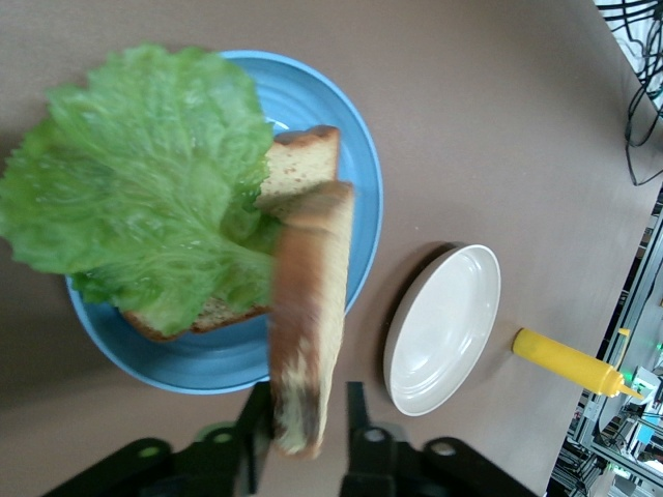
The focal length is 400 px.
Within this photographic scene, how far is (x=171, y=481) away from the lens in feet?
0.344

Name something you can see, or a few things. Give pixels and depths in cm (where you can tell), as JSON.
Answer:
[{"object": "lettuce", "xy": [135, 207], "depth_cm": 16.1}, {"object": "plate", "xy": [352, 175]}, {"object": "top slice", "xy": [306, 331], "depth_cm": 13.0}]

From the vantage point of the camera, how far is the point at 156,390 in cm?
24.9

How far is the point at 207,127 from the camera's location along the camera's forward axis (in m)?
0.170

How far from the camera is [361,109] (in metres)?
0.292

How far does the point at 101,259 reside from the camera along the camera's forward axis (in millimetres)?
152

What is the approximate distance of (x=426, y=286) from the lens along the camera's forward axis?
37.3cm

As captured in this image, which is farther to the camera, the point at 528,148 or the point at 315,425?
the point at 528,148

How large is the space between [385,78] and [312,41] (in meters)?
0.072

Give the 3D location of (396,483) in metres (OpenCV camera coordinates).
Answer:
(0.016, 0.060, 0.103)

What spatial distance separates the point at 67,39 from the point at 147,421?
21.3 centimetres

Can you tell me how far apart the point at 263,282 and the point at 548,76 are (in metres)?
0.451

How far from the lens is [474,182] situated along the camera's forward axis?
43.0 cm

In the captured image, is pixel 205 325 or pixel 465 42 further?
pixel 465 42

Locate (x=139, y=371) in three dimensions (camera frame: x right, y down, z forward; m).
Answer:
(-0.103, 0.062, 0.209)

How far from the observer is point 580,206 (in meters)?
0.697

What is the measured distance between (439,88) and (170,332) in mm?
288
